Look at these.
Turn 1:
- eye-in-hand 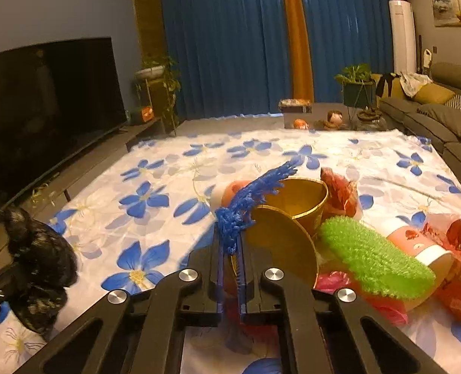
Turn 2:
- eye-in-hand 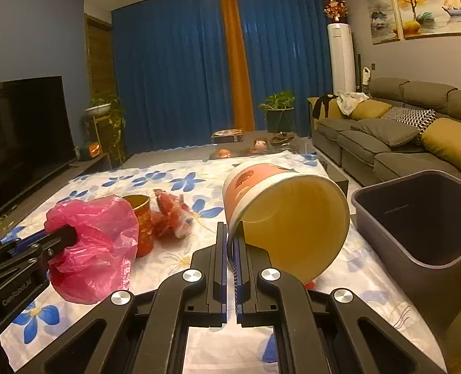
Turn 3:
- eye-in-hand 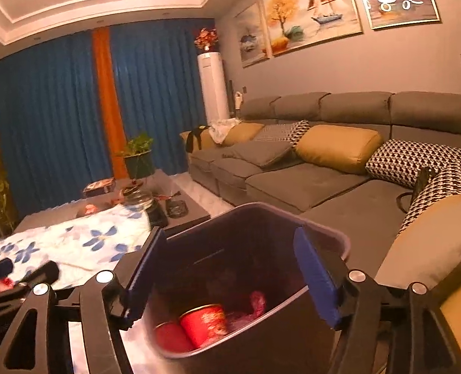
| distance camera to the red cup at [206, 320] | 31.6 cm. |
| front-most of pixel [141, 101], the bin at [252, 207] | The bin at [252, 207]. |
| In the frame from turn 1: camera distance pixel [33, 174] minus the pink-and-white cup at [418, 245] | 88.4 cm. |
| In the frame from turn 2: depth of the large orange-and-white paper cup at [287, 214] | 15.6 cm. |
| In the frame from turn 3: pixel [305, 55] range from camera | 194.2 cm. |
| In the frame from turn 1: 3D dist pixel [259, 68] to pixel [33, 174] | 285.0 cm. |
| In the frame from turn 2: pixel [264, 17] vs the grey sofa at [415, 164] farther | Pixel [264, 17]. |
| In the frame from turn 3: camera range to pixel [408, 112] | 109.7 cm. |
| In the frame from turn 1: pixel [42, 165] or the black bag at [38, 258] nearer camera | The black bag at [38, 258]. |
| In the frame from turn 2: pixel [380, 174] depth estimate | 131.2 cm. |
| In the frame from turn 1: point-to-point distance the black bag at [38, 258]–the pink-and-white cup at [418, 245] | 29.7 cm. |
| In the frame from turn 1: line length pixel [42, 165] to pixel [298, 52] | 303.7 cm. |
